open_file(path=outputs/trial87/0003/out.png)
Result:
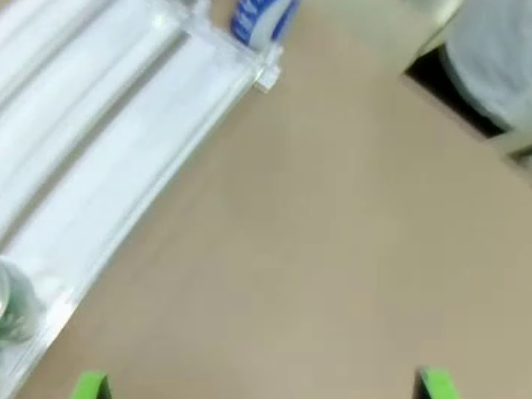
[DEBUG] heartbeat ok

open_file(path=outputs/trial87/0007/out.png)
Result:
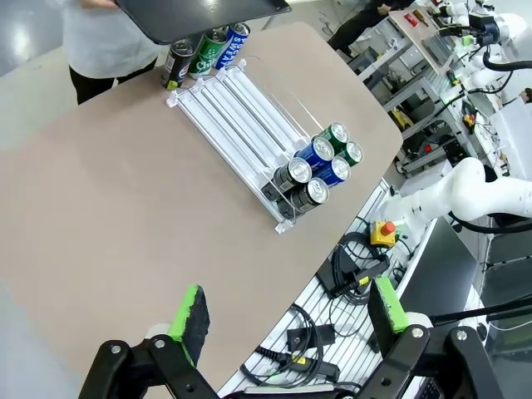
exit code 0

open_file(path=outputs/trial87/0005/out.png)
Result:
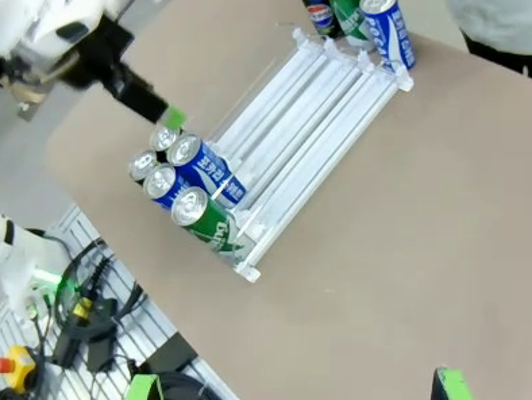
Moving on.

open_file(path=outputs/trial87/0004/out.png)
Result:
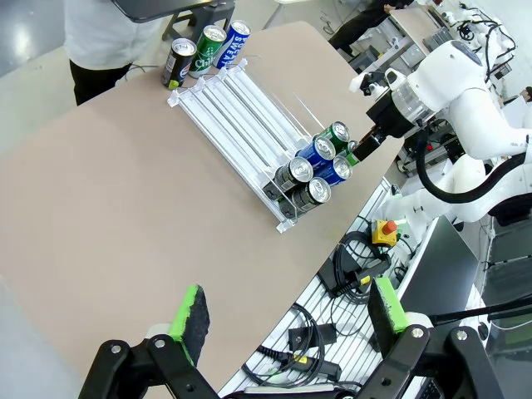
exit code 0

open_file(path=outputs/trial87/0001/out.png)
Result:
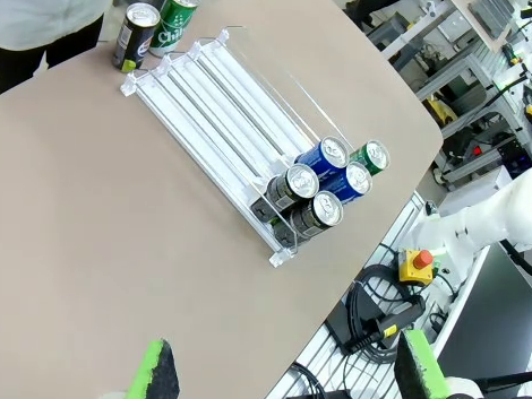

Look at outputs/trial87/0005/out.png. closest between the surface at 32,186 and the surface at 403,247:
The surface at 403,247.
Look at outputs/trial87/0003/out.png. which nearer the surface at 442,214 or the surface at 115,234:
The surface at 115,234.
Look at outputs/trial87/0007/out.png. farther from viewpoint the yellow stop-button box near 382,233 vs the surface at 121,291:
The yellow stop-button box near 382,233.
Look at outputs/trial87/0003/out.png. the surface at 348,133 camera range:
481 mm.
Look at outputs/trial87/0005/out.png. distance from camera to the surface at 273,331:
623 mm.
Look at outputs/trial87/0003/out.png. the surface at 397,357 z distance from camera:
432 mm.
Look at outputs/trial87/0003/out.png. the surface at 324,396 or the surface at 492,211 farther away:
The surface at 492,211.
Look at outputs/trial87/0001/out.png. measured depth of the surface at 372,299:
907 mm.
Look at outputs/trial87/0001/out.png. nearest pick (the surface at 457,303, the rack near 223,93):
The rack near 223,93.
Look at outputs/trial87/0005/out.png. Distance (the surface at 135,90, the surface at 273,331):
346 mm.
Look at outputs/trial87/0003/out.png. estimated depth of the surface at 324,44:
503 mm.
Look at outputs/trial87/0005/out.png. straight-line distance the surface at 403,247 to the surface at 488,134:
198 mm.
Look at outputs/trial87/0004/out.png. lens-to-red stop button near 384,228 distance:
923 mm.
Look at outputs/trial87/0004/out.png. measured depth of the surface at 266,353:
677 mm.
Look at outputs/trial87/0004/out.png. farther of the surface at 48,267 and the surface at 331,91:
The surface at 331,91.
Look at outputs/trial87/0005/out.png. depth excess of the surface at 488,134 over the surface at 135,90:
119 mm.
